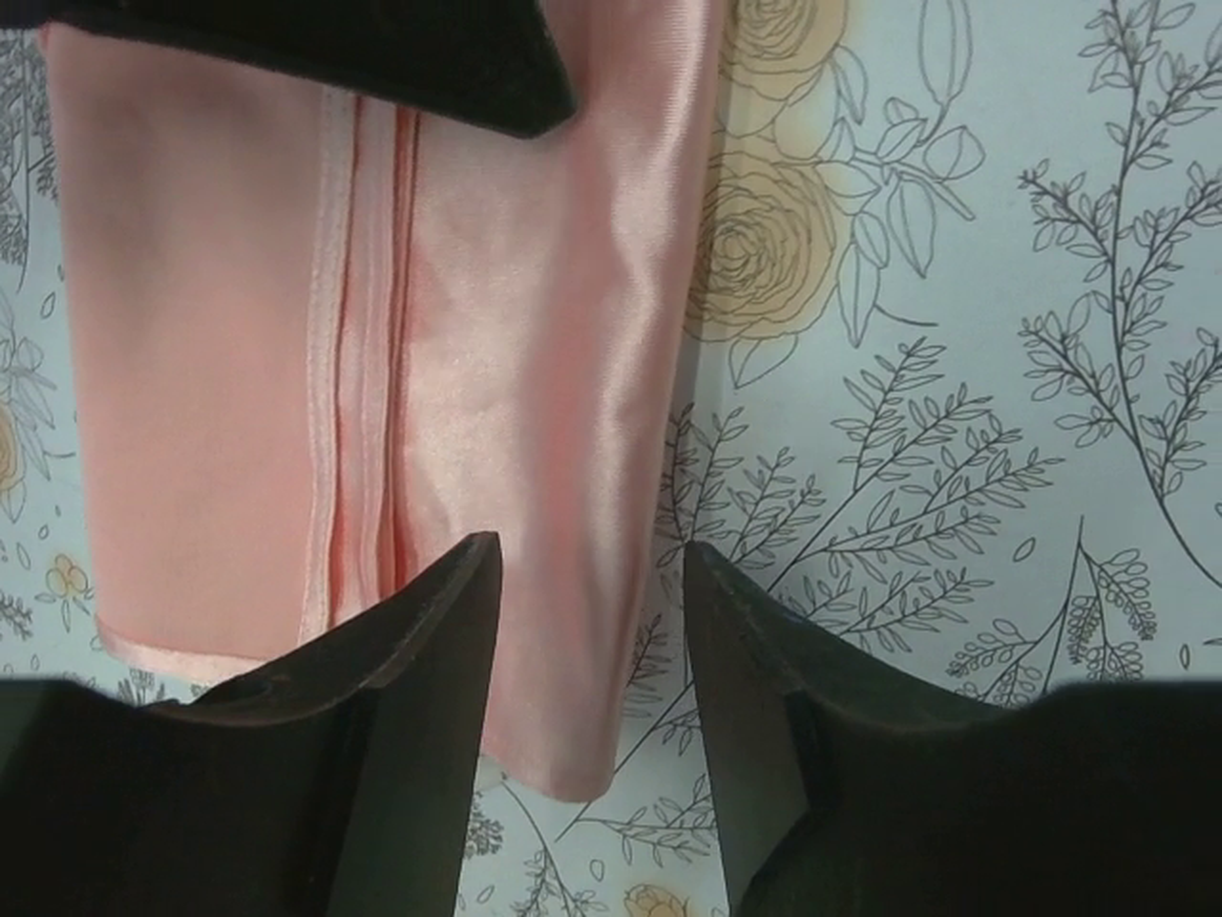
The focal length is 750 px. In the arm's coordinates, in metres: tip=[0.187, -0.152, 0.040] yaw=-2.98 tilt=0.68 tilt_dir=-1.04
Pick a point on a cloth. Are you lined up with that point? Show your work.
Cloth: at (375, 329)
Going straight down, the gripper lands at: (610, 530)
Offset right in the picture ≈ -0.057 m
Offset up in the picture ≈ 0.042 m
Picture right, in the arm's axes = (cos(yaw), sin(yaw)) = (cos(-2.98), sin(-2.98)) = (-0.987, -0.161)
Picture up, in the arm's axes = (-sin(yaw), cos(yaw)) = (0.161, -0.987)
Move = offset right × picture right + offset up × picture up = -0.057 × (-0.987, -0.161) + 0.042 × (0.161, -0.987) = (0.063, -0.032) m
New position = tip + move = (0.187, -0.152) + (0.063, -0.032) = (0.250, -0.184) m
Length of the move = √(0.063² + (-0.032)²) = 0.071 m
Lined up (within 0.02 m)? 0.071 ≥ 0.02, so no
